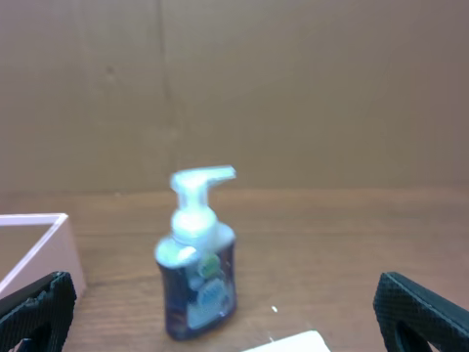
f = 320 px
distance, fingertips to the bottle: 19 centimetres.
